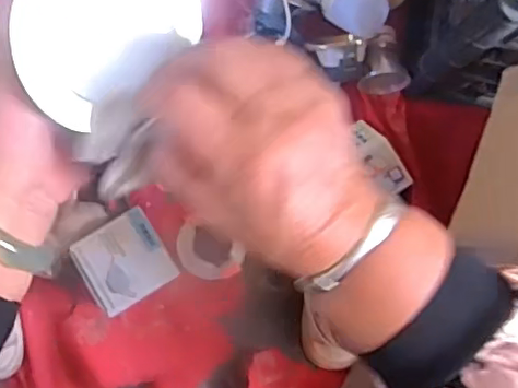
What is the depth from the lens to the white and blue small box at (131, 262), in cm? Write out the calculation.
Edge pixels: (85, 288), (161, 240)
Real span parallel to the image plane ≈ 10.6 cm
Span in pixels = √((161 − 85)² + (288 − 240)²) = 90 px
Focal length ≈ 630 px
Distance from the camera = focal length × real span / span in pixels = 630 × 10.6 / 90 = 74.2 cm
